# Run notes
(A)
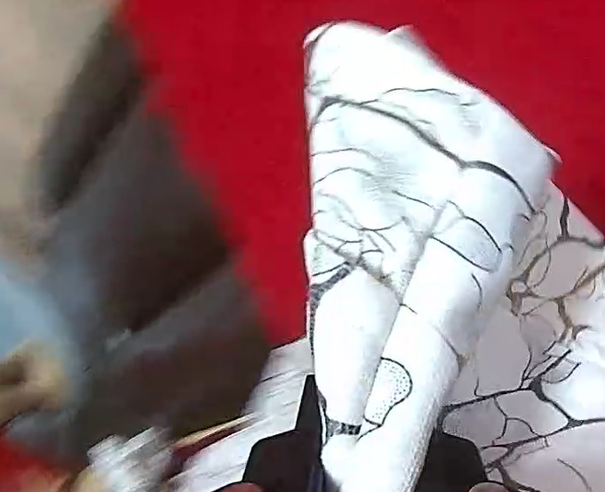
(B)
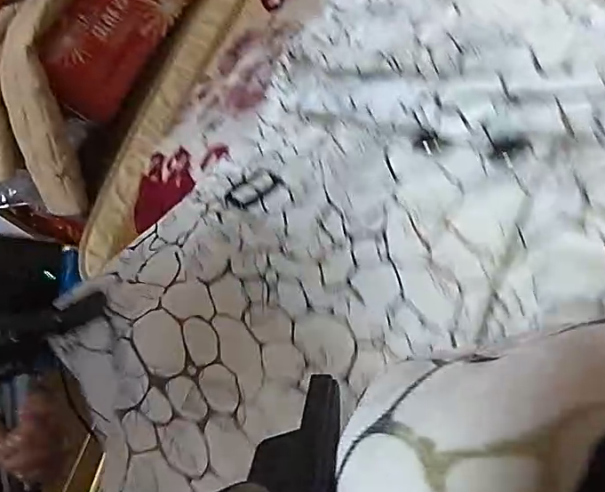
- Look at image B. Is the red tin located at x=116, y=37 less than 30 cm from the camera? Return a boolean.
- False
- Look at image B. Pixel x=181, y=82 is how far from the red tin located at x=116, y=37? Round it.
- Measured in 3D, the distance from the red tin located at x=116, y=37 to pixel x=181, y=82 is 13 cm.
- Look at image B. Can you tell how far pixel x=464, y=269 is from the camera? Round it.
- From where the picture was taken, pixel x=464, y=269 is about 23 cm away.
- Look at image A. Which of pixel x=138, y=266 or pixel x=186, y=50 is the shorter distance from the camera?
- Between pixel x=138, y=266 and pixel x=186, y=50, the one that comes first in depth is pixel x=186, y=50.
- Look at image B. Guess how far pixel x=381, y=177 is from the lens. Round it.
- The depth of pixel x=381, y=177 is 30 cm.
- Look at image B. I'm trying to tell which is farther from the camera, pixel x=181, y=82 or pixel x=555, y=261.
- Of the pair pixel x=181, y=82 and pixel x=555, y=261, the one farther out is pixel x=181, y=82.
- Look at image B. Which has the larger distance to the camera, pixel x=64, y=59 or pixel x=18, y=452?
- Of pixel x=64, y=59 and pixel x=18, y=452, the one farther from the camera is pixel x=64, y=59.
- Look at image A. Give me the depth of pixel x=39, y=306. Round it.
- From where the picture was taken, pixel x=39, y=306 is about 119 cm away.
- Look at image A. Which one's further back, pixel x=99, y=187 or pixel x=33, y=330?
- As for pixel x=99, y=187 and pixel x=33, y=330, the farther away is pixel x=33, y=330.
